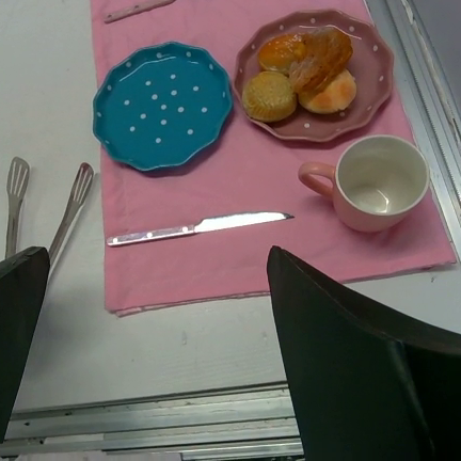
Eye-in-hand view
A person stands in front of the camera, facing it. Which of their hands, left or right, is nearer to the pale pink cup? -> left
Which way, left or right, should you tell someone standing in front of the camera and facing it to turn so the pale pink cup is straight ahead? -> left
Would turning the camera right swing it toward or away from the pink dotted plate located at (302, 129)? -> toward
